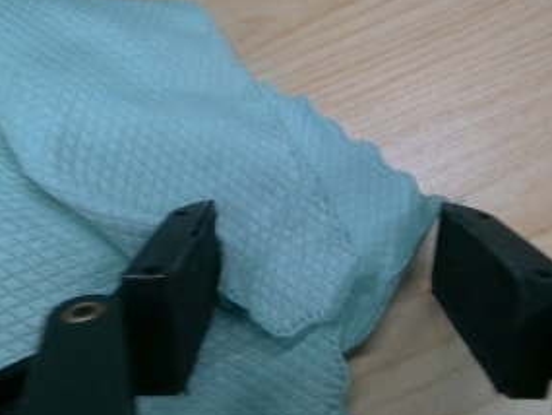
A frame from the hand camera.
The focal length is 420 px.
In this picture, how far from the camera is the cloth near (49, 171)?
9.2 cm
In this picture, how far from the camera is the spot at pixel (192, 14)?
14.4 cm
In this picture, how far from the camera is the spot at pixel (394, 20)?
15.3 cm
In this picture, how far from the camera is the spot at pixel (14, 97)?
9.7 cm
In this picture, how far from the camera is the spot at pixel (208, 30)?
14.0 cm
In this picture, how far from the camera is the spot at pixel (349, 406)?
9.2 cm
